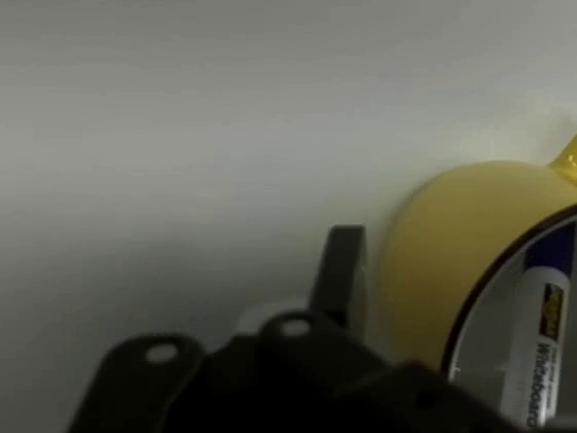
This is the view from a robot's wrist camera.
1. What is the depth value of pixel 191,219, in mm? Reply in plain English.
From the viewpoint of this photo, pixel 191,219 is 253mm away.
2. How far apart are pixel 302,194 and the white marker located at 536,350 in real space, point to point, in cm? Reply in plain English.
The distance from pixel 302,194 to the white marker located at 536,350 is 9.3cm.
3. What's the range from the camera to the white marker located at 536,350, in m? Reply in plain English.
The distance from the camera to the white marker located at 536,350 is 0.209m.
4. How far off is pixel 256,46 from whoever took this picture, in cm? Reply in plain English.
The estimated depth of pixel 256,46 from the camera is 24.0cm.
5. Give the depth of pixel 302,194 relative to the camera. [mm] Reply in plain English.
The depth of pixel 302,194 is 256mm.
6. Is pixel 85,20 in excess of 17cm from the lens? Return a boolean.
True
